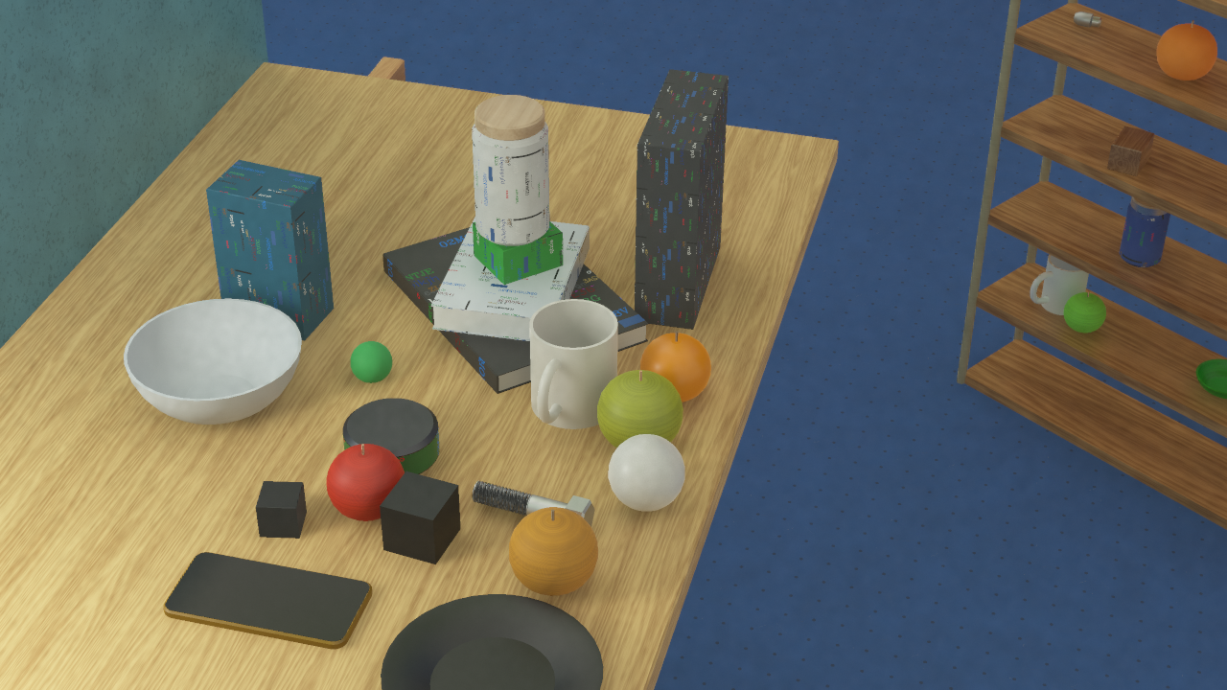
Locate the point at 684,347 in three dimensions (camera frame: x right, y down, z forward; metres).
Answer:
(0.066, 0.002, 1.738)

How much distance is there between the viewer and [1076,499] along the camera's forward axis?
2.872 metres

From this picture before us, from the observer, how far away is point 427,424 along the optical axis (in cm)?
168.2

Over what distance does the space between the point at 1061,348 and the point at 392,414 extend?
1.518 m

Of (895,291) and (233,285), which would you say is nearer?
(233,285)

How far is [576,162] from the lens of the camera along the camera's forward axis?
2.131 metres

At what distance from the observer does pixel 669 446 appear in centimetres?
161.9

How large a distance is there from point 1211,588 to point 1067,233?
0.572 metres

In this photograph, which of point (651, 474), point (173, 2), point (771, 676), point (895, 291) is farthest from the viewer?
point (895, 291)

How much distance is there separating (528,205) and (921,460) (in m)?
1.319

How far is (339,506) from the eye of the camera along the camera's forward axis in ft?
5.256

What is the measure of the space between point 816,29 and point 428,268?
243.3 cm

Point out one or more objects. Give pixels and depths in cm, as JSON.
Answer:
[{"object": "ball", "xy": [371, 361], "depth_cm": 176.4}, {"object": "block", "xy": [420, 517], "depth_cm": 155.9}]

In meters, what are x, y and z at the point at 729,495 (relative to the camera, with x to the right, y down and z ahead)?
(0.176, 0.230, 2.873)

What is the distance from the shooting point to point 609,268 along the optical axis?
6.410ft

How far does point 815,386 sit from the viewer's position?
3.101 meters

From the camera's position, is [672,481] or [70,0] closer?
[672,481]

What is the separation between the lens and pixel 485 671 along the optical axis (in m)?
1.478
